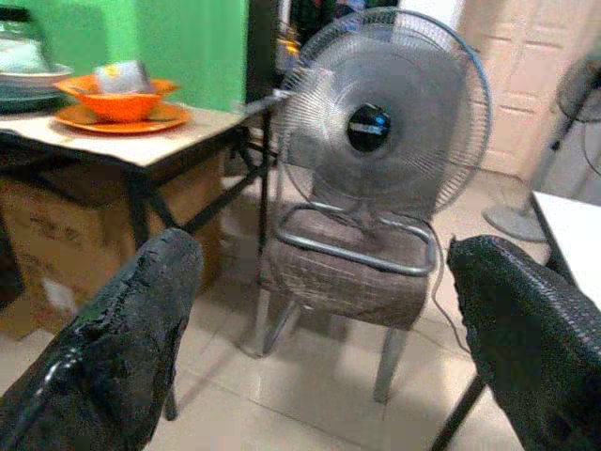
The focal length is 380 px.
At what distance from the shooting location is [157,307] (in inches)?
2.94

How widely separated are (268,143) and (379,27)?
392 millimetres

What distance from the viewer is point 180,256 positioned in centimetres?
8.9

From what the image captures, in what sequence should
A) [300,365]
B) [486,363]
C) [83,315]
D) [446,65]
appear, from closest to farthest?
[83,315]
[486,363]
[446,65]
[300,365]

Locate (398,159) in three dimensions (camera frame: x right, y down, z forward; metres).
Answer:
(0.201, -0.129, 0.785)

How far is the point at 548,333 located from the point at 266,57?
2.843 feet

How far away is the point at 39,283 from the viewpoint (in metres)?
0.961

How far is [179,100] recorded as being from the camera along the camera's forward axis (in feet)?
2.670

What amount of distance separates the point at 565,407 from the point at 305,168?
2.848ft

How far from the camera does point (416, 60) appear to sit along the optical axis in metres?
0.754

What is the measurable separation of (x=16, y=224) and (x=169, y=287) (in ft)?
3.430

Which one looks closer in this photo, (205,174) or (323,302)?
(323,302)

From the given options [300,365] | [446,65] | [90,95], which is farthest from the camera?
[300,365]

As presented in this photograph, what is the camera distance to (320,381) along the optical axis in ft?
3.256

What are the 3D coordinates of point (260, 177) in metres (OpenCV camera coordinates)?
(-0.112, -0.121, 1.035)

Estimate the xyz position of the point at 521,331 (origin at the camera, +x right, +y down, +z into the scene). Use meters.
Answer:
(0.042, 0.021, 0.072)

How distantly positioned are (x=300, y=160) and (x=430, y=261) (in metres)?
0.378

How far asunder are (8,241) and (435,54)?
3.864 ft

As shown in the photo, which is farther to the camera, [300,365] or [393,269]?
[300,365]

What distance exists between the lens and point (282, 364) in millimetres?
1031

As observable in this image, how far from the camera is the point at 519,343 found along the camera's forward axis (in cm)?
7.3

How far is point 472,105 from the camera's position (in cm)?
77.1

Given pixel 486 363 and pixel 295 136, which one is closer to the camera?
pixel 486 363
